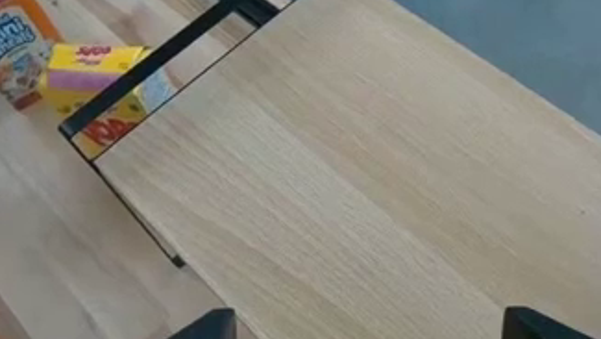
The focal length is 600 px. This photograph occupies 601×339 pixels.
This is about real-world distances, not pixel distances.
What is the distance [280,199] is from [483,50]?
57.62 inches

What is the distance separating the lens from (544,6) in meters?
1.699

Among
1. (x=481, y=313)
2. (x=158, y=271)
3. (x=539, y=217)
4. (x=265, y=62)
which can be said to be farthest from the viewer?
(x=158, y=271)

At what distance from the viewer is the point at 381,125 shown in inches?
13.00

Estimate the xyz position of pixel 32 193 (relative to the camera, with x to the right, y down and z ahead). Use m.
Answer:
(-0.230, 0.022, 0.521)

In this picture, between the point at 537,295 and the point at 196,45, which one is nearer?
the point at 537,295

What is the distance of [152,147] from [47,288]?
20.3 centimetres

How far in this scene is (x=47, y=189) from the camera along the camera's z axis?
52.2cm

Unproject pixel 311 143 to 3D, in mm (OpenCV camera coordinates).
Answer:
(6, -13, 330)

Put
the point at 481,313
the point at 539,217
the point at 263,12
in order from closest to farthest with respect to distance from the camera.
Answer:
the point at 481,313, the point at 539,217, the point at 263,12

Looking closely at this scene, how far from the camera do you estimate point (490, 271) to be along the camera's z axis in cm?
27.9

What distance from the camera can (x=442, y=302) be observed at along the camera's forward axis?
0.275 metres

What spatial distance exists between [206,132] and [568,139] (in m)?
0.195

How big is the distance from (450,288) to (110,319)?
0.926 ft

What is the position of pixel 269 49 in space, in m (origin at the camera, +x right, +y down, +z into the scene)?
(-0.018, -0.071, 0.369)

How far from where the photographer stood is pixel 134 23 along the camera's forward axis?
611 millimetres

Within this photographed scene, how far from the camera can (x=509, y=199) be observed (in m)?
0.297

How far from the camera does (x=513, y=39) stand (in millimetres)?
1652

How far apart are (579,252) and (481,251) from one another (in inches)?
1.79

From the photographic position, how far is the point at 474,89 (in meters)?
0.333

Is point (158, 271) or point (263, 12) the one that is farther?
point (263, 12)

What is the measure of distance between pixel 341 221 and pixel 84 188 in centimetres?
29.6

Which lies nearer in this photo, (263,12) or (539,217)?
(539,217)
